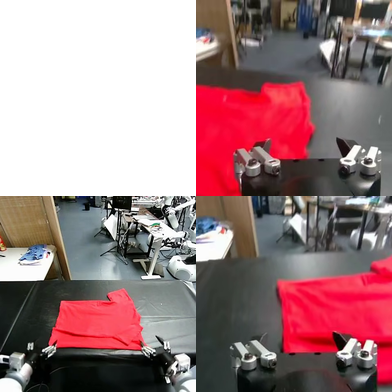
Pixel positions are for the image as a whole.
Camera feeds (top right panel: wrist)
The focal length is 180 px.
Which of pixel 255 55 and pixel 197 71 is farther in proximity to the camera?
pixel 255 55

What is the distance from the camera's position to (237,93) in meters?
0.528

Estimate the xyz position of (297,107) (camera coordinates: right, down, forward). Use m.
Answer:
(0.010, 0.026, 0.487)

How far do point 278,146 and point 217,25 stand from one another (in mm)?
1487

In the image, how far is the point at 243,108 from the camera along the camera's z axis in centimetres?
46.6

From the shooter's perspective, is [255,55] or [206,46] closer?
[206,46]

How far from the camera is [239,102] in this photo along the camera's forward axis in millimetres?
499

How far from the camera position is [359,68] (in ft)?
10.717

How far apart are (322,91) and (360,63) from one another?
3246 millimetres

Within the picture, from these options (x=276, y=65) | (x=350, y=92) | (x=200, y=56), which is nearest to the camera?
(x=350, y=92)

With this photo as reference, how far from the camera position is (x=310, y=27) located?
20.335ft

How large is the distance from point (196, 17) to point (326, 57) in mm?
2139

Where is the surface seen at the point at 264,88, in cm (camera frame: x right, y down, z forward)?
(-9.0, -2.9, 55.1)

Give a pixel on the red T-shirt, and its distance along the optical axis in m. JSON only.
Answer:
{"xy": [215, 120], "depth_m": 0.421}

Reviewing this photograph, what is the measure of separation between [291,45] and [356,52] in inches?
67.17

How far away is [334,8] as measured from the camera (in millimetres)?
2041

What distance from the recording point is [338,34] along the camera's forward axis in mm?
2239

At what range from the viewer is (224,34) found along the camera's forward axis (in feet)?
4.293
